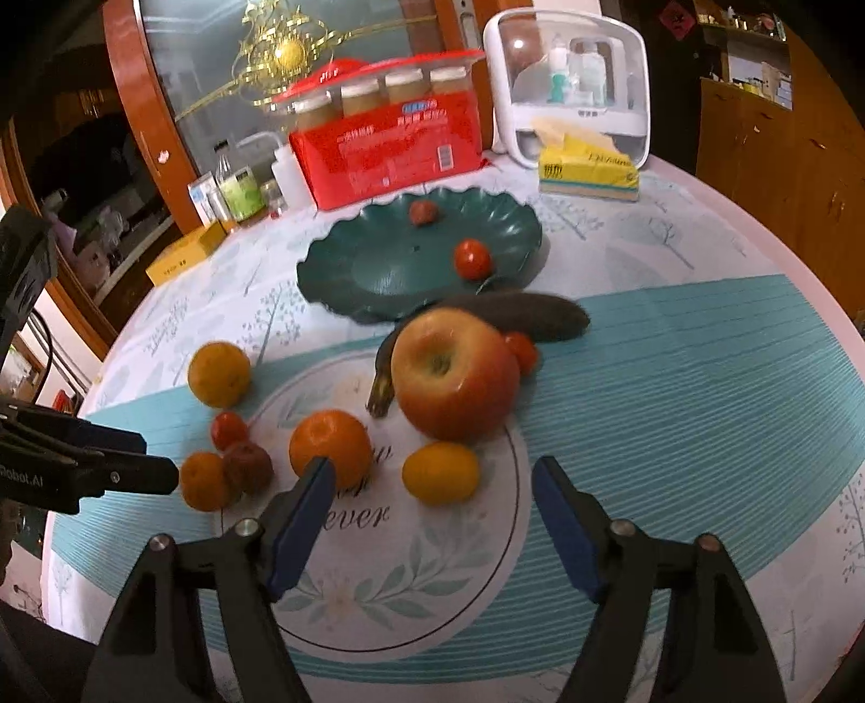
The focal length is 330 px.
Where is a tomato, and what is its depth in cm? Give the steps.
Location: (472, 259)
Opposite edges: (453, 259), (492, 259)
Size in pixels = 492 - 453 = 39 px
Real size: about 3.1 cm
Depth = focal length * real size / size in pixels = 330 * 3.1 / 39 = 26.2 cm
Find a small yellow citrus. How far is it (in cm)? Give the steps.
Location: (440, 471)
Opposite edges: (401, 474), (481, 474)
Size in pixels = 481 - 401 = 80 px
Real size: about 3.8 cm
Depth = focal length * real size / size in pixels = 330 * 3.8 / 80 = 15.7 cm
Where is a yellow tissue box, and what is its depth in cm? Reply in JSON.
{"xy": [589, 170], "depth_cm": 32.6}
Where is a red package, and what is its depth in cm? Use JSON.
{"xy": [388, 145], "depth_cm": 39.6}
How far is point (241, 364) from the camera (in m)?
0.23
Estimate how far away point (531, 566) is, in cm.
13.1
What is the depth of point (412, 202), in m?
0.37
